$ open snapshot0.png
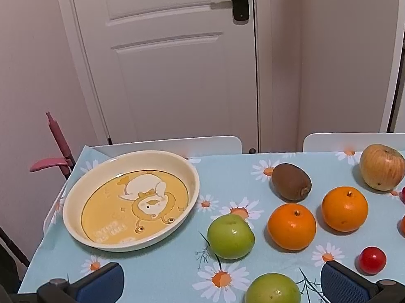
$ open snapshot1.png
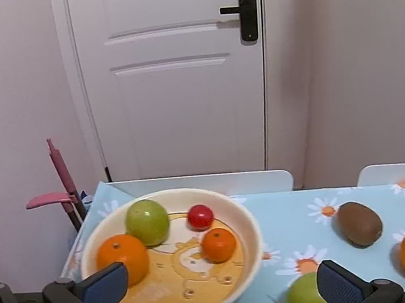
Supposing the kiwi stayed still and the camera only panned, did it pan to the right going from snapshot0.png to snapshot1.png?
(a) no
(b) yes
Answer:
a
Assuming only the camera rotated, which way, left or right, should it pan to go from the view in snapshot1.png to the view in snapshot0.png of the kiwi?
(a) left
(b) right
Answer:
b
